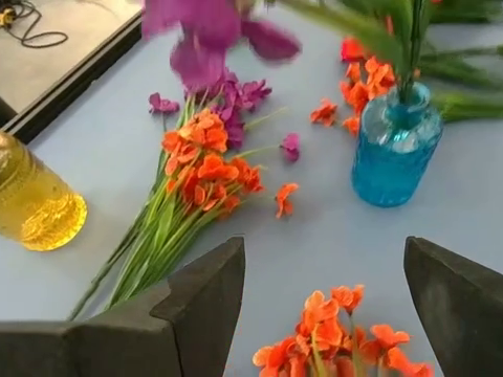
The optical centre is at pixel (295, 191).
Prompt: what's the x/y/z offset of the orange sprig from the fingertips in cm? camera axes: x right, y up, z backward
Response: (1.0, -8.2, -12.9)

